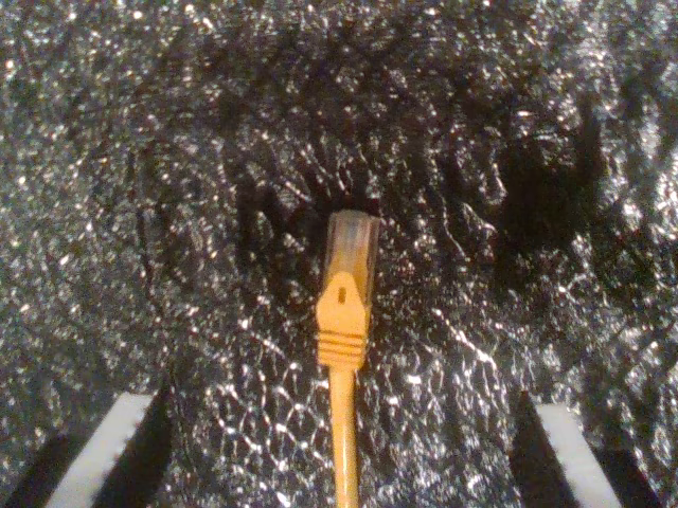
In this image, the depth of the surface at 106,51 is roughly 140 mm.
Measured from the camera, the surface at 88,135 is 145 mm away.
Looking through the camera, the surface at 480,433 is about 171 mm away.
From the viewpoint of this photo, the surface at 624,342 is 161 mm away.
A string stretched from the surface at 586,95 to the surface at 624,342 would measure 62 mm.
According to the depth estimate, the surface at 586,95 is 142 mm from the camera.
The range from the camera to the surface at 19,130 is 144 mm.
